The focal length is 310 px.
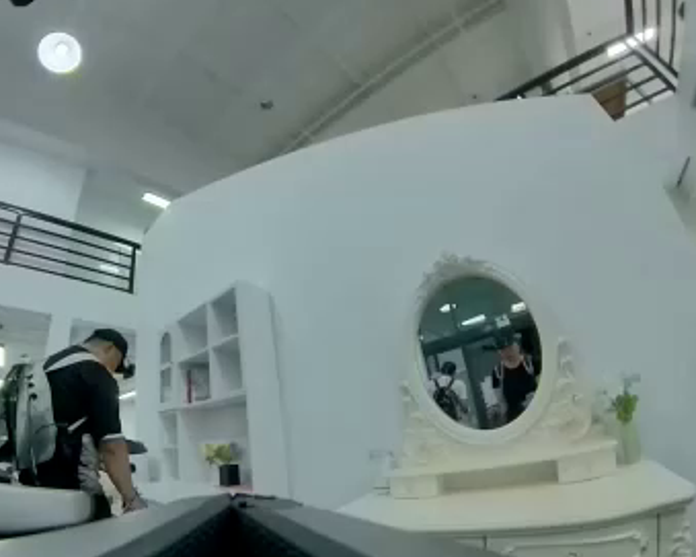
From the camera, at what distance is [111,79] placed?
3.30 m

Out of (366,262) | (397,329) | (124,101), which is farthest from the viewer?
(124,101)

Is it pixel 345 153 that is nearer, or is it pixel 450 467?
pixel 450 467

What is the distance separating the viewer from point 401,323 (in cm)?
139.9

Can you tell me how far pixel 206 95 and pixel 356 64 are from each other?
7.571ft

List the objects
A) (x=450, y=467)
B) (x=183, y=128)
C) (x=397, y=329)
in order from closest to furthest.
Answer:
(x=450, y=467)
(x=397, y=329)
(x=183, y=128)

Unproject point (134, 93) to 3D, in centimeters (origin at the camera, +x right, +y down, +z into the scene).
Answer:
(-287.1, -296.3, 366.7)

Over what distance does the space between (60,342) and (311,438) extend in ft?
8.83

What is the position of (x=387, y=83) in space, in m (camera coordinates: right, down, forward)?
(0.790, -3.157, 5.028)

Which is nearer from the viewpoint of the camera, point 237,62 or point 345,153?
point 345,153

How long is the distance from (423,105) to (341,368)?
15.670 ft

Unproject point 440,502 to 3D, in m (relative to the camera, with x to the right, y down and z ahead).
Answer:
(0.346, 0.683, 0.876)

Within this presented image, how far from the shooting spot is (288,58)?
4195mm

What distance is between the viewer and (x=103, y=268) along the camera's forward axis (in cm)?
300.2

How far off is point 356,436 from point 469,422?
1.617ft

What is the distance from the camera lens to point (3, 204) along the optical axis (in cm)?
208.9

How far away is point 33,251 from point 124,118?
2702 millimetres

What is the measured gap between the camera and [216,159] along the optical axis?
16.915 ft

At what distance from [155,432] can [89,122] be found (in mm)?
4549

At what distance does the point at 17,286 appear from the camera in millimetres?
1906

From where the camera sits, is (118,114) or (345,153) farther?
(118,114)

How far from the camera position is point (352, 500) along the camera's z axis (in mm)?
1207

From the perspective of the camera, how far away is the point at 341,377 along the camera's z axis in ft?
4.79
